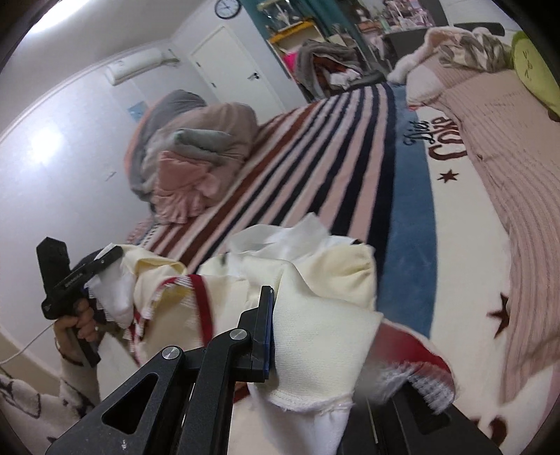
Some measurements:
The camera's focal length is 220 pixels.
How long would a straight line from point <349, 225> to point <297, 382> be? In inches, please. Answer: Around 10.8 inches.
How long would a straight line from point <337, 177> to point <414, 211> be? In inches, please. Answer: Around 7.8 inches.
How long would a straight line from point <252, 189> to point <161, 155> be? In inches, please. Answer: Around 12.6 inches.
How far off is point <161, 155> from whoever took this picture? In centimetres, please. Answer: The camera is 57.8 centimetres from point <161, 155>.
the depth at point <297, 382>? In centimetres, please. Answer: I'd estimate 7.2 centimetres.
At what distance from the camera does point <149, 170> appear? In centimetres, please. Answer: It's about 70.4 centimetres away.
